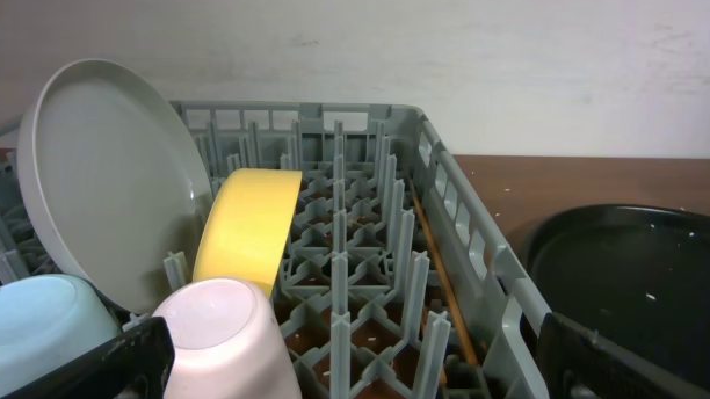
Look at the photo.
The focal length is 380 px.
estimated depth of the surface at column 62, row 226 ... 22.7 cm
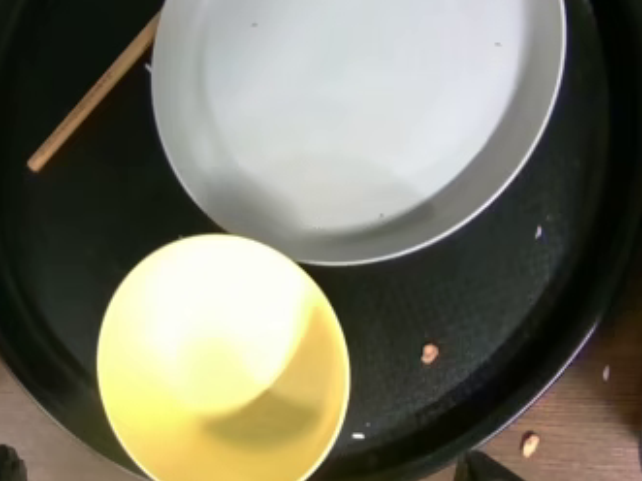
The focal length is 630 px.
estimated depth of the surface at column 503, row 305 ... 29.2 cm
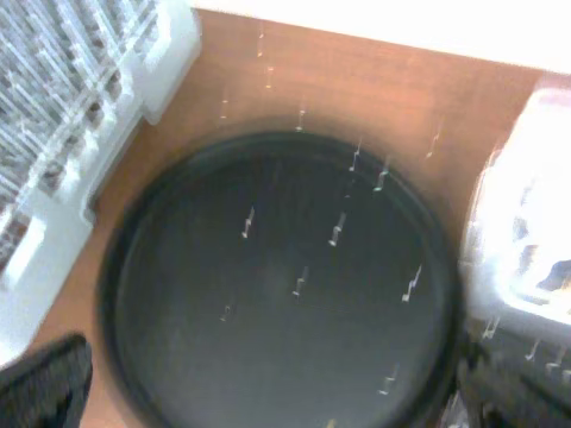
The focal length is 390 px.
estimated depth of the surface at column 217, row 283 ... 39.7 cm
